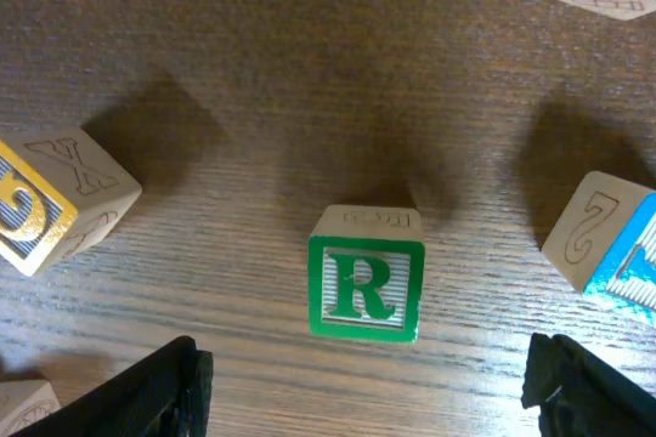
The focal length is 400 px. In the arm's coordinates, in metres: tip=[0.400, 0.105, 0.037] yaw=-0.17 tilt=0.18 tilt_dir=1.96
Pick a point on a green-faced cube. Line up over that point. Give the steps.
Green-faced cube: at (366, 243)
Where the gripper would land: (352, 328)
Error right in the picture ≈ 0.004 m
Error up in the picture ≈ 0.026 m
Picture right, in the arm's axes = (cos(yaw), sin(yaw)) = (cos(-0.17), sin(-0.17)) = (0.986, -0.169)
Picture up, in the arm's axes = (-sin(yaw), cos(yaw)) = (0.169, 0.986)
Move = error right × picture right + error up × picture up = 0.004 × (0.986, -0.169) + 0.026 × (0.169, 0.986) = (0.008, 0.025) m
Target = tip + move = (0.400, 0.105) + (0.008, 0.025) = (0.408, 0.130) m
Distance to move = √(0.008² + 0.025²) = 0.026 m
Lined up before moving (within 0.02 m)? 0.026 ≥ 0.02, so no
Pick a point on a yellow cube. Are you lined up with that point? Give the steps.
Yellow cube: at (50, 192)
Where the gripper would land: (352, 328)
Error right in the picture ≈ -0.083 m
Error up in the picture ≈ 0.036 m
Picture right, in the arm's axes = (cos(yaw), sin(yaw)) = (cos(-0.17), sin(-0.17)) = (0.986, -0.169)
Picture up, in the arm's axes = (-sin(yaw), cos(yaw)) = (0.169, 0.986)
Move = error right × picture right + error up × picture up = -0.083 × (0.986, -0.169) + 0.036 × (0.169, 0.986) = (-0.076, 0.050) m
Target = tip + move = (0.400, 0.105) + (-0.076, 0.050) = (0.324, 0.155) m
Distance to move = √((-0.076)² + 0.050²) = 0.091 m
Lined up (within 0.02 m)? 0.091 ≥ 0.02, so no
